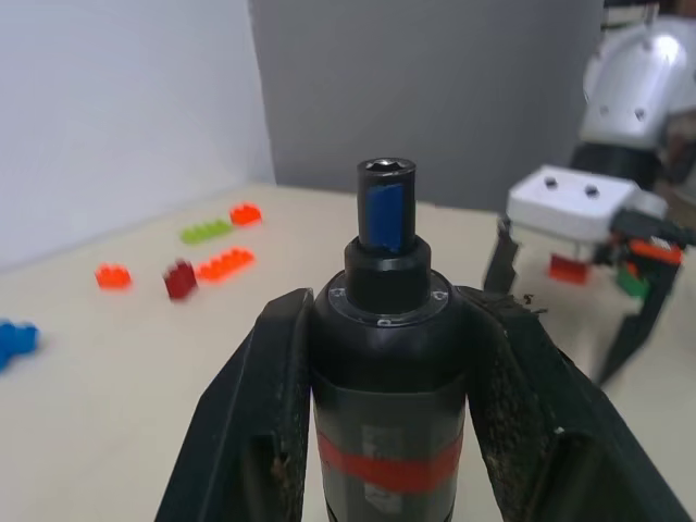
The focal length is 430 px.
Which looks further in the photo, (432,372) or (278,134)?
(278,134)

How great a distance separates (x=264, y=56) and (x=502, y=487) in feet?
2.886

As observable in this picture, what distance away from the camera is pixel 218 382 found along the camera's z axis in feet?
0.220

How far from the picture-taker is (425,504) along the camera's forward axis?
89mm

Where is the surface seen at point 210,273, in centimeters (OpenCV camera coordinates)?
(-15.1, 0.9, 46.6)

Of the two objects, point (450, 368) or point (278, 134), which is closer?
point (450, 368)

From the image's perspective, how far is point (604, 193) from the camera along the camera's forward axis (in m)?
0.202

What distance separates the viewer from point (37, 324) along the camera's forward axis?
1.326 ft

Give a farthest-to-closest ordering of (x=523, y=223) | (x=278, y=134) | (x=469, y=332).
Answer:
(x=278, y=134) → (x=523, y=223) → (x=469, y=332)

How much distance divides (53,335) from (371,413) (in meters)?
0.411

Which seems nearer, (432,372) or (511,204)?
(432,372)

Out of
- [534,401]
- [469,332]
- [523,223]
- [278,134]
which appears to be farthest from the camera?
[278,134]

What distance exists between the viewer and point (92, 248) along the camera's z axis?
58.4 centimetres

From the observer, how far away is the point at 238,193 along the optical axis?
0.797 metres

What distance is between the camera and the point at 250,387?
6.5 centimetres

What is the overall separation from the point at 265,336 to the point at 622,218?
183 mm

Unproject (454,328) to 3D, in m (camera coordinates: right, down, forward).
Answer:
(0.019, 0.012, 0.079)

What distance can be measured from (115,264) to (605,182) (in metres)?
0.522

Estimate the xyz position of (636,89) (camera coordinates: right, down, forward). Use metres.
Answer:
(0.155, -0.095, 0.231)

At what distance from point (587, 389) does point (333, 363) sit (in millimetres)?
42

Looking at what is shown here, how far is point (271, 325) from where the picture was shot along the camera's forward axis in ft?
0.252

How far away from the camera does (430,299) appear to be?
8.3 centimetres

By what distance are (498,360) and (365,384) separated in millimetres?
23
